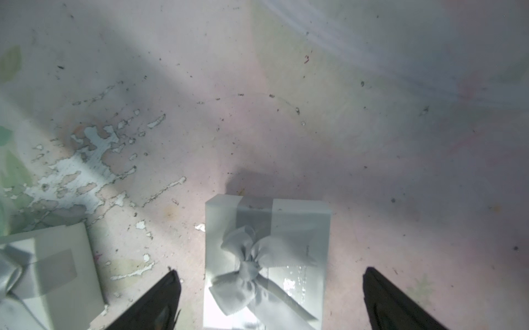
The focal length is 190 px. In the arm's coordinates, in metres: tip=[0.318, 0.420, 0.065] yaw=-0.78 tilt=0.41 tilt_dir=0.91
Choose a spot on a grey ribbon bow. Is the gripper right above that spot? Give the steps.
Grey ribbon bow: pixel (246, 265)
Spot straight below the gripper: (269, 267)
Offset right in the picture ≈ -0.012 m
Offset up in the picture ≈ 0.002 m
Picture right, in the arm's axes = (cos(yaw), sin(yaw)) = (cos(-0.78), sin(-0.78)) = (0.711, -0.703)
Picture up, in the arm's axes = (-sin(yaw), cos(yaw)) = (0.703, 0.711)
Move = offset right · picture right + offset up · picture up = -0.012 · (0.711, -0.703) + 0.002 · (0.703, 0.711) = (-0.007, 0.010) m
Target = tip + move = (0.318, 0.420) + (-0.007, 0.010) = (0.311, 0.430) m
Distance to move = √((-0.007)² + 0.010²) = 0.012 m
Lined up (within 0.02 m)? 0.012 < 0.02, so yes
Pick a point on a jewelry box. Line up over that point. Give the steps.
Jewelry box: pixel (266, 217)
Spot straight below the gripper: (269, 267)
Offset right in the picture ≈ -0.002 m
Offset up in the picture ≈ 0.025 m
Picture right, in the arm's axes = (cos(yaw), sin(yaw)) = (cos(-0.78), sin(-0.78)) = (0.711, -0.703)
Picture up, in the arm's axes = (-sin(yaw), cos(yaw)) = (0.703, 0.711)
Move = offset right · picture right + offset up · picture up = -0.002 · (0.711, -0.703) + 0.025 · (0.703, 0.711) = (0.016, 0.019) m
Target = tip + move = (0.318, 0.420) + (0.016, 0.019) = (0.334, 0.439) m
Distance to move = √(0.016² + 0.019²) = 0.025 m
Already lined up (within 0.02 m)? 0.025 ≥ 0.02, so no
